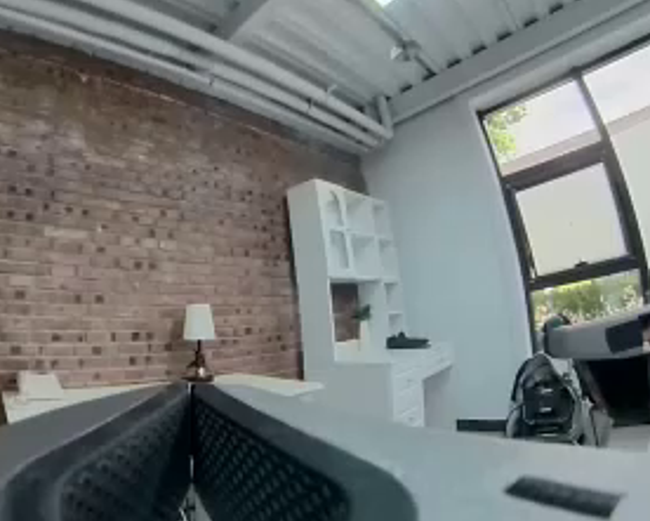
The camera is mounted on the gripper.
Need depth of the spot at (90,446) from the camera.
about 0.058 metres
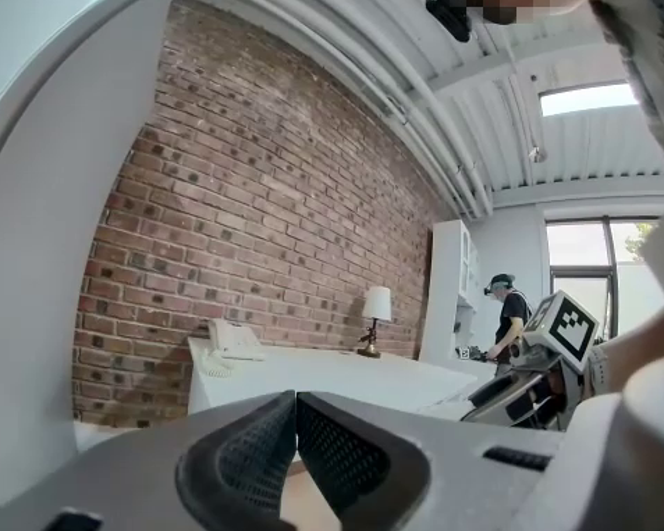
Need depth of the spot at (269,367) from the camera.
about 0.524 metres
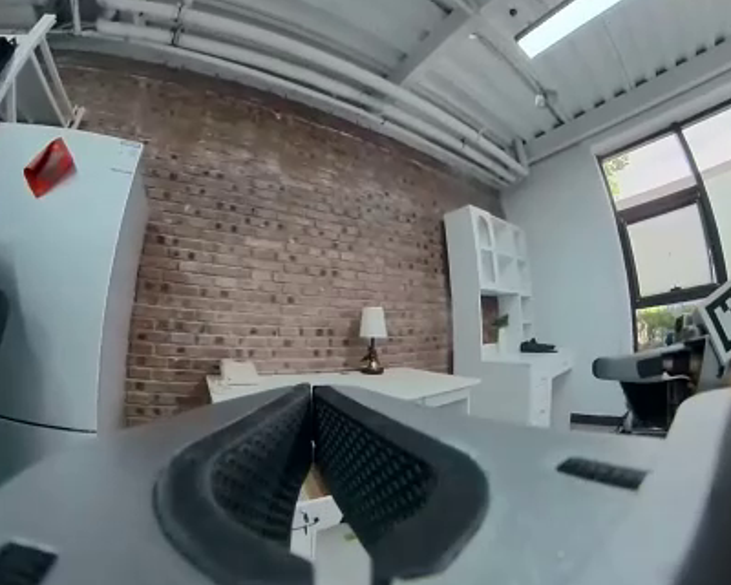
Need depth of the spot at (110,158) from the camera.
about 0.509 metres
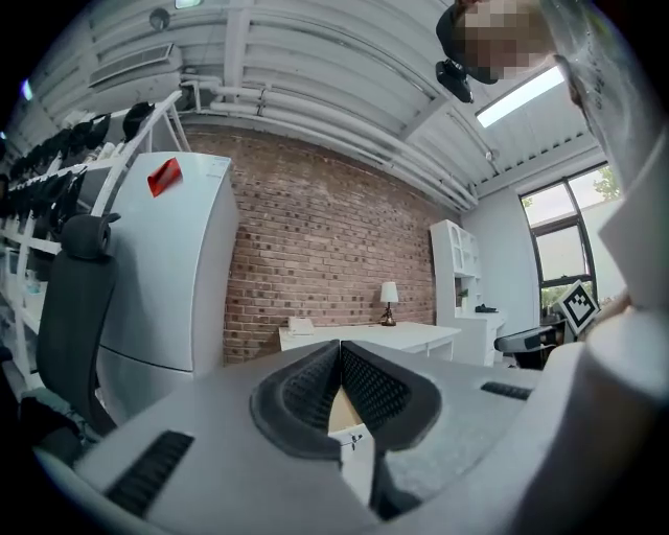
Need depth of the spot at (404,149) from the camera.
about 1.377 metres
